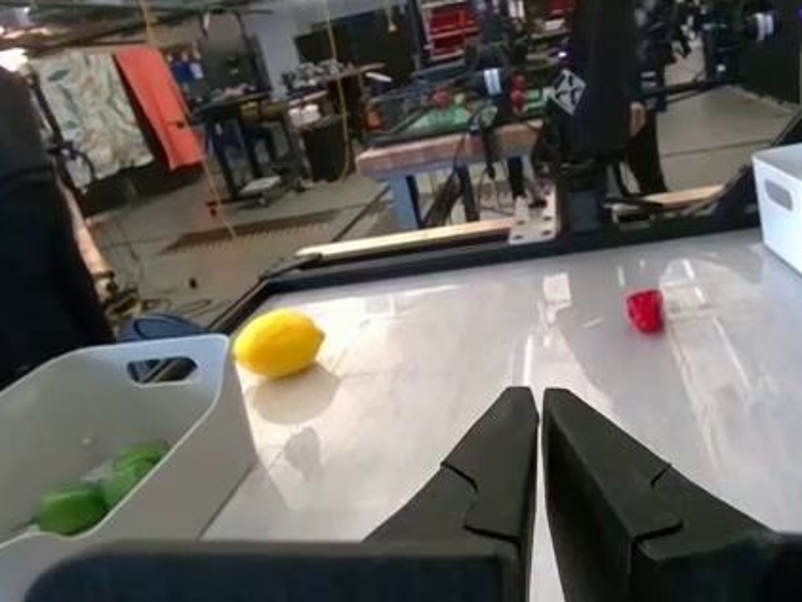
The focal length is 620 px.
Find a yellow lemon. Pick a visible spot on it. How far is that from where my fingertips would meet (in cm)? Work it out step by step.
Where the fingertips would meet: pixel (543, 420), depth ≈ 11.0 cm
Yellow lemon: pixel (277, 345), depth ≈ 48.8 cm
Forward = object depth - fingertip depth = 48.8 - 11.0 = 37.8 cm
Right of the fingertips ≈ -17.5 cm
Down from the fingertips ≈ 0.7 cm
Straight-line distance = sqrt(forward^2 + right^2 + down^2) = sqrt(37.8^2 + (-17.5)^2 + 0.7^2) = 41.7 cm
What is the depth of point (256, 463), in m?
0.396
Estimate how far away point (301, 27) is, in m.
4.540
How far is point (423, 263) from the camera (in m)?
0.669
